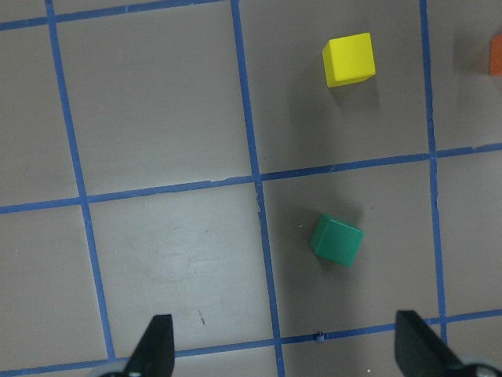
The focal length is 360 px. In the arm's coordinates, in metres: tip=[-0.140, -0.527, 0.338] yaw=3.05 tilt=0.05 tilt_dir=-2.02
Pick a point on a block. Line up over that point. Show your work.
Block: pixel (347, 55)
Spot straight below the gripper: (260, 214)
Gap right in the image ≈ 0.106 m
Gap up in the image ≈ 0.195 m
Image right, in the arm's axes = (cos(yaw), sin(yaw)) = (cos(3.05), sin(3.05)) = (-0.996, 0.091)
Image up, in the arm's axes = (-sin(yaw), cos(yaw)) = (-0.091, -0.996)
Move = gap right * image right + gap up * image up = 0.106 * (-0.996, 0.091) + 0.195 * (-0.091, -0.996) = (-0.123, -0.185) m
Target = tip + move = (-0.140, -0.527) + (-0.123, -0.185) = (-0.263, -0.712) m
Distance to move = sqrt((-0.123)^2 + (-0.185)^2) = 0.222 m
Lined up before moving (within 0.02 m)? 0.222 >= 0.02, so no
